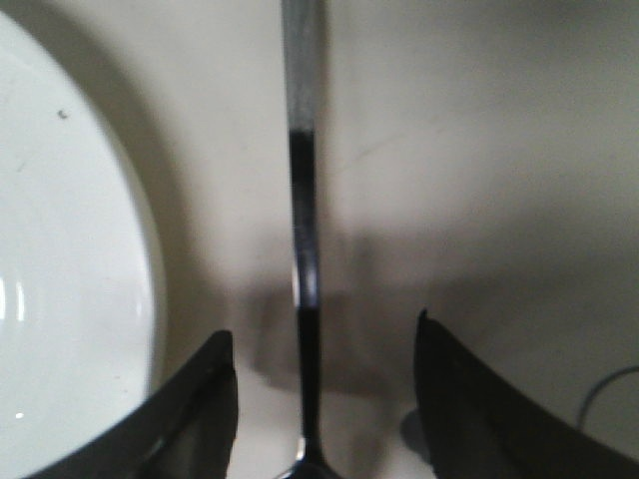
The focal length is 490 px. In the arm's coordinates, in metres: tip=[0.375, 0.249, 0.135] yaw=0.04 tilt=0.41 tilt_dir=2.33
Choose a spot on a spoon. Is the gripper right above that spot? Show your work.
Spoon: pixel (305, 306)
Spot straight below the gripper: (342, 345)
Error right in the image ~ -0.010 m
Error up in the image ~ 0.010 m
Image right, in the arm's axes = (cos(yaw), sin(yaw)) = (cos(0.04), sin(0.04)) = (0.999, 0.040)
Image up, in the arm's axes = (-sin(yaw), cos(yaw)) = (-0.040, 0.999)
Move = error right * image right + error up * image up = -0.010 * (0.999, 0.040) + 0.010 * (-0.040, 0.999) = (-0.010, 0.010) m
Goal = tip + move = (0.375, 0.249) + (-0.010, 0.010) = (0.365, 0.259) m
Distance to move = sqrt((-0.010)**2 + 0.010**2) = 0.014 m
Lined up (within 0.02 m)? 0.014 < 0.02, so yes
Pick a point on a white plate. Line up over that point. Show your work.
White plate: pixel (83, 311)
Spot straight below the gripper: (342, 345)
Error right in the image ~ -0.077 m
Error up in the image ~ 0.008 m
Image right, in the arm's axes = (cos(yaw), sin(yaw)) = (cos(0.04), sin(0.04)) = (0.999, 0.040)
Image up, in the arm's axes = (-sin(yaw), cos(yaw)) = (-0.040, 0.999)
Move = error right * image right + error up * image up = -0.077 * (0.999, 0.040) + 0.008 * (-0.040, 0.999) = (-0.077, 0.005) m
Goal = tip + move = (0.375, 0.249) + (-0.077, 0.005) = (0.298, 0.254) m
Distance to move = sqrt((-0.077)**2 + 0.005**2) = 0.077 m
Already lined up (within 0.02 m)? 0.077 >= 0.02, so no
